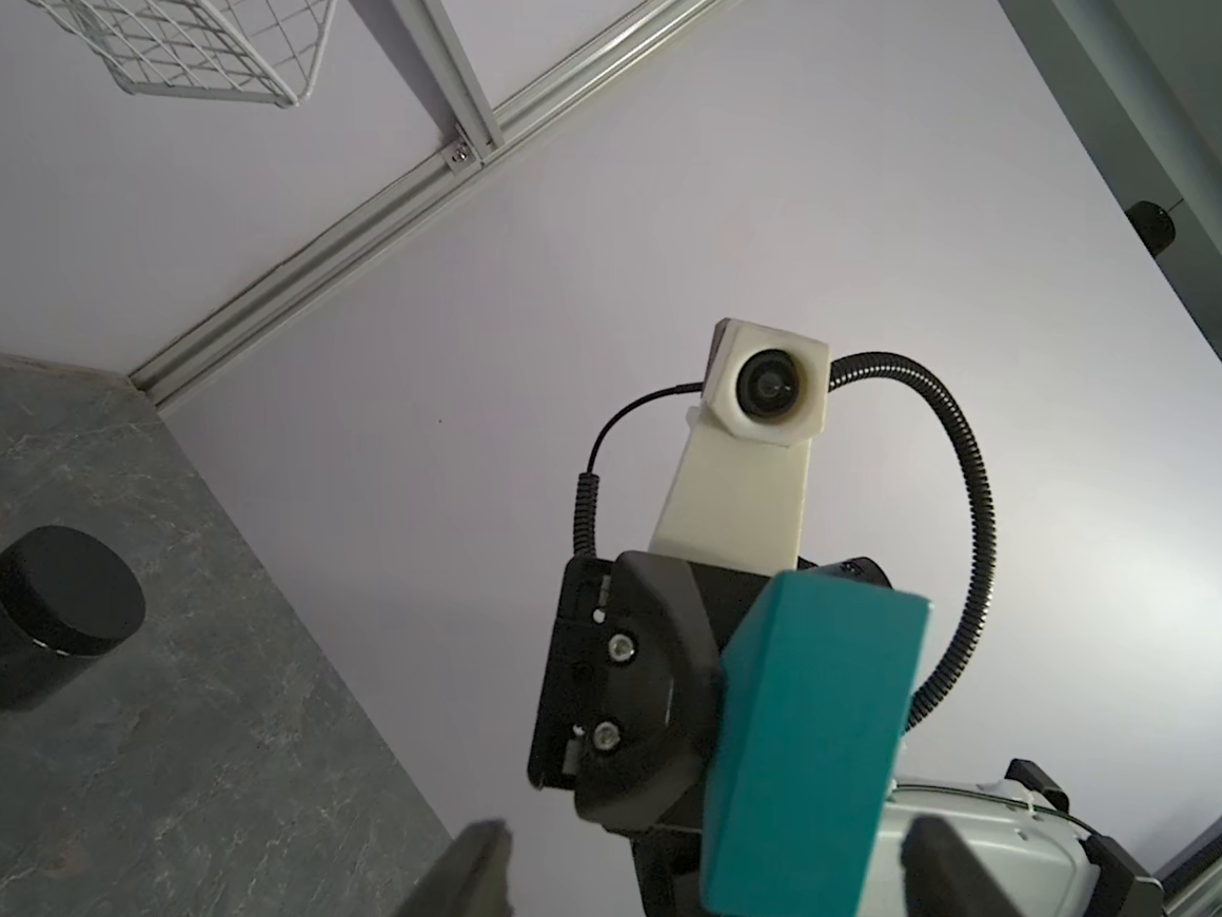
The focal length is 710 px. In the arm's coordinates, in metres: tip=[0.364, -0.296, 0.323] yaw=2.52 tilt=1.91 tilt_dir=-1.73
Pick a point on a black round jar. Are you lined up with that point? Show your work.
Black round jar: at (27, 623)
Where the gripper would land, going straight down: below the image
Error right in the image ≈ -0.199 m
Error up in the image ≈ 0.249 m
Image right, in the arm's axes = (cos(yaw), sin(yaw)) = (cos(2.52), sin(2.52)) = (-0.813, 0.582)
Image up, in the arm's axes = (-sin(yaw), cos(yaw)) = (-0.582, -0.813)
Move = error right × image right + error up × image up = -0.199 × (-0.813, 0.582) + 0.249 × (-0.582, -0.813) = (0.017, -0.318) m
Target = tip + move = (0.364, -0.296) + (0.017, -0.318) = (0.381, -0.614) m
Length of the move = √(0.017² + (-0.318)²) = 0.318 m
Lined up (within 0.02 m)? 0.318 ≥ 0.02, so no
